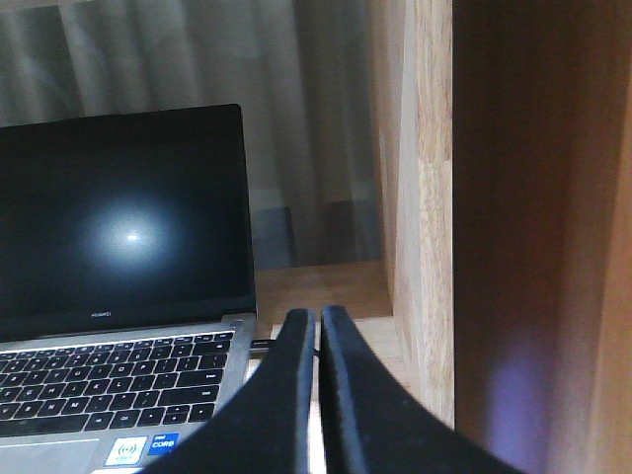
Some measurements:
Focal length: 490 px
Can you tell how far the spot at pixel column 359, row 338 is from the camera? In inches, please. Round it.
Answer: 4 inches, roughly.
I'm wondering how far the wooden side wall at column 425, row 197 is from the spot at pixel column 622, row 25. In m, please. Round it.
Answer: ~0.17 metres
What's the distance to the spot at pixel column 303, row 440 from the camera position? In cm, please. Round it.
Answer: Around 6 centimetres.
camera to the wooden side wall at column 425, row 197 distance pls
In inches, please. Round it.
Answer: I'd say 11 inches.
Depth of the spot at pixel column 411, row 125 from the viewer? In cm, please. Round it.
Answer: The depth is 29 centimetres.
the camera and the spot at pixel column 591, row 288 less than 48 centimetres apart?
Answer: Yes.
